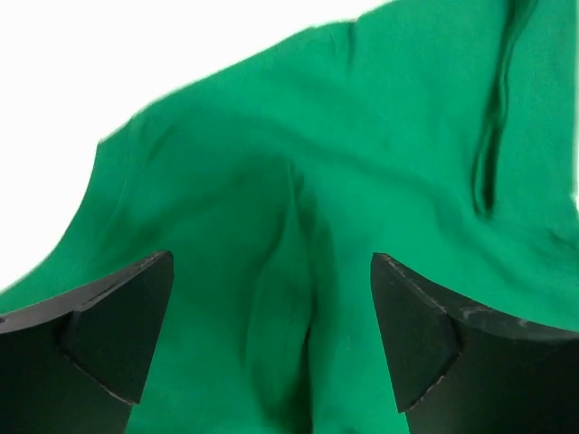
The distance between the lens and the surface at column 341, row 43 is 19.1 cm.
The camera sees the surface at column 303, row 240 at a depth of 21.2 cm.
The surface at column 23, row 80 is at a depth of 18.1 cm.
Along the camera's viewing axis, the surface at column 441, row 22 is 19.3 cm out.
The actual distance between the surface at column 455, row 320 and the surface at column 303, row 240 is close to 13.7 cm.
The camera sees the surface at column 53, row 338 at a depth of 7.5 cm.
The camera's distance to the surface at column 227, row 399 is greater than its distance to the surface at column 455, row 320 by 15.0 cm.
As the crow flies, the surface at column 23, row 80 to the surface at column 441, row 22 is 22.4 cm.
